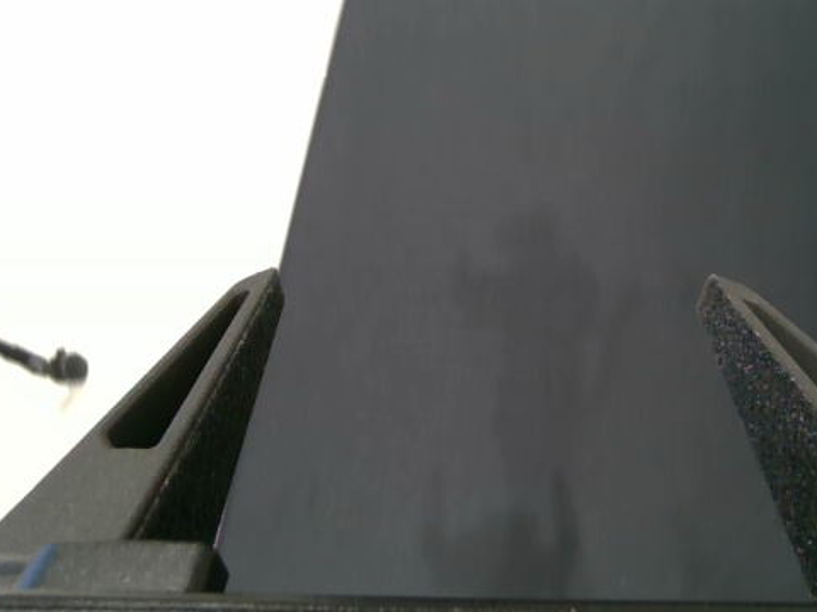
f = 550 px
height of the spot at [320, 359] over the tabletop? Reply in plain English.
It's 0.0 centimeters up.

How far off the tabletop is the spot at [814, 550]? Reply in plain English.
Its height is 41.2 centimeters.

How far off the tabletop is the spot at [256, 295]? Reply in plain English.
Its height is 41.2 centimeters.

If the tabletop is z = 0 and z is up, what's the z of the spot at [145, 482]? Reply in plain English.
It's 44.1 centimeters up.

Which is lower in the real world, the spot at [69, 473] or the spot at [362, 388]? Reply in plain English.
It's the spot at [362, 388].

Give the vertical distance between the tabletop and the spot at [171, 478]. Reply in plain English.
Its height is 43.9 centimeters.

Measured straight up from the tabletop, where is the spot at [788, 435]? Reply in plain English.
Its height is 41.0 centimeters.

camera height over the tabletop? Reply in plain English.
It's 51.2 centimeters up.

